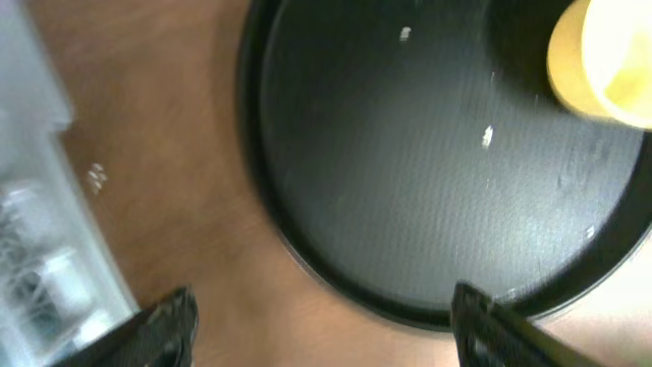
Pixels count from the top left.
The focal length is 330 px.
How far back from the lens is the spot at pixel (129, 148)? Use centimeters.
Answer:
23.5cm
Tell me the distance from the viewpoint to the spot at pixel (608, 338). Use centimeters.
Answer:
30.2cm
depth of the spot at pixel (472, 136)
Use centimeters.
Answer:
26.5cm
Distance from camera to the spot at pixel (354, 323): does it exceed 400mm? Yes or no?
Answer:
No
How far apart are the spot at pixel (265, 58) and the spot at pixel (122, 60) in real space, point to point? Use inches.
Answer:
3.9in
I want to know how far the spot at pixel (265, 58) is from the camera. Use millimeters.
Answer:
238mm
